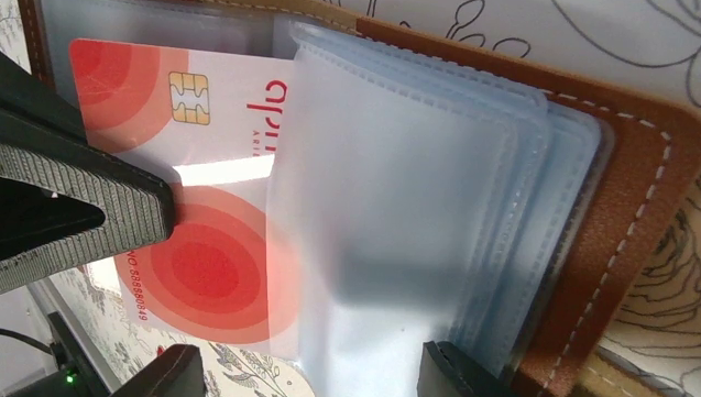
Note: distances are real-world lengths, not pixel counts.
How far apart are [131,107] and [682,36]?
0.100m

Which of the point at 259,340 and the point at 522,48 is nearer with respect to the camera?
the point at 522,48

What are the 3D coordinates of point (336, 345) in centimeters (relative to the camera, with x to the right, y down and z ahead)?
(-0.4, 3.4, 11.0)

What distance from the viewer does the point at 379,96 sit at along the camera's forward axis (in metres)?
0.081

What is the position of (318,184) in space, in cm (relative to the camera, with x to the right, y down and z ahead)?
(-0.7, -0.3, 9.7)

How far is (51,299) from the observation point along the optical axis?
1.585 feet

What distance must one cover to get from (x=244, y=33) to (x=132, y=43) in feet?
0.078

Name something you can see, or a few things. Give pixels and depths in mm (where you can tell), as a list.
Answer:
- clear sleeve (412, 219)
- card holder (631, 207): 66 mm

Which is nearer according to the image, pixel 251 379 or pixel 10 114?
pixel 10 114

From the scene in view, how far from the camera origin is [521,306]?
7.9 cm

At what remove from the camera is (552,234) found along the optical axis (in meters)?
0.072

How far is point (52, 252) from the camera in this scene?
112 millimetres

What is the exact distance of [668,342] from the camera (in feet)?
0.240

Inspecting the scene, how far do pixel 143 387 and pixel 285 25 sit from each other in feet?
0.240

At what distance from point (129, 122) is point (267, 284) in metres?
0.052

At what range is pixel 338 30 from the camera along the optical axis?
3.67 inches

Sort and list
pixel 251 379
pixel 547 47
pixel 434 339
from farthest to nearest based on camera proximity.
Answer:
pixel 251 379, pixel 434 339, pixel 547 47

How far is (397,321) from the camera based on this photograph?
3.81 inches
